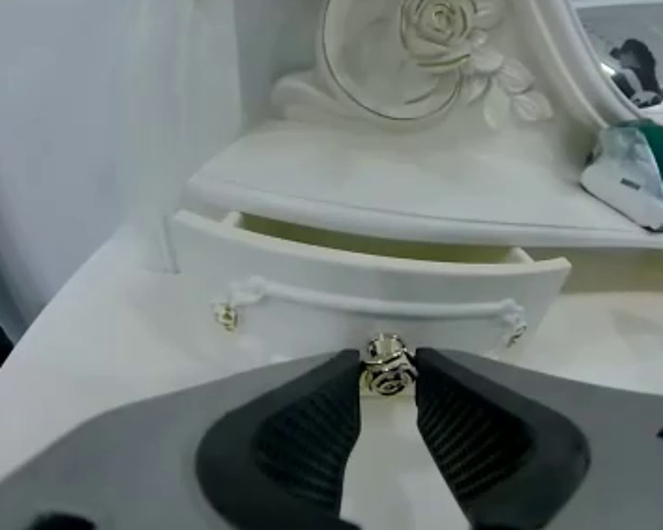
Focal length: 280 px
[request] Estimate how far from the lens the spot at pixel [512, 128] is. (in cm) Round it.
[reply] 20 centimetres.
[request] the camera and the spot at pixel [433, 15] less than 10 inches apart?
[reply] Yes.
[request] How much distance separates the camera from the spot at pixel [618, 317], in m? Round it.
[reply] 0.19 metres.
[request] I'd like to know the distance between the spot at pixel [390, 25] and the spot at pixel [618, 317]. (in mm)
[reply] 335 millimetres.
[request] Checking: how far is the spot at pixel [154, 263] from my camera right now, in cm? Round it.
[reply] 20 centimetres.
